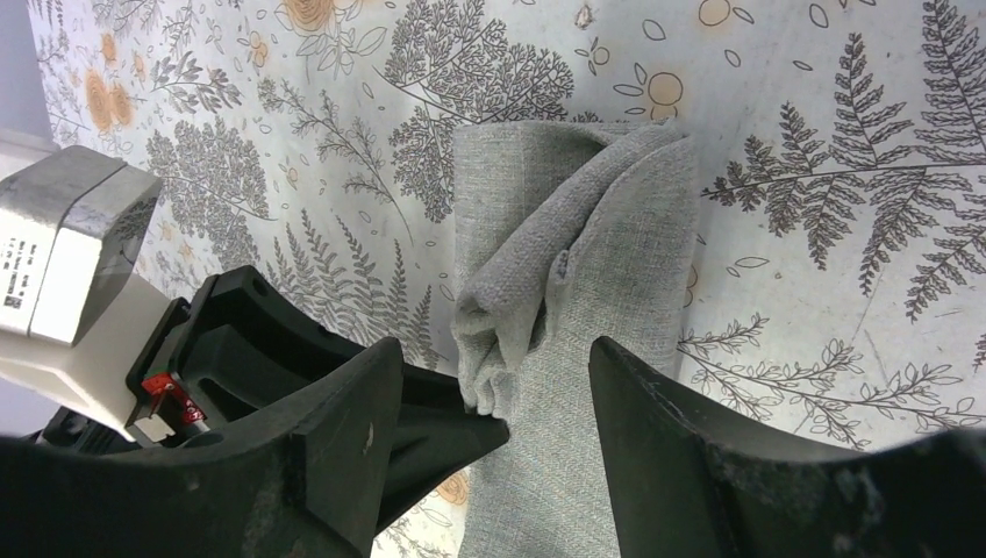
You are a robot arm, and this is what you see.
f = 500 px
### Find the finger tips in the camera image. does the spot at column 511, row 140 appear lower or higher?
higher

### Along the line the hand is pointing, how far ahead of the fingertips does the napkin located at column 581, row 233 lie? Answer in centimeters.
2.4

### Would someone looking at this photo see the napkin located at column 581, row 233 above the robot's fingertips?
yes

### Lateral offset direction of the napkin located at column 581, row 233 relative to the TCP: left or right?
right

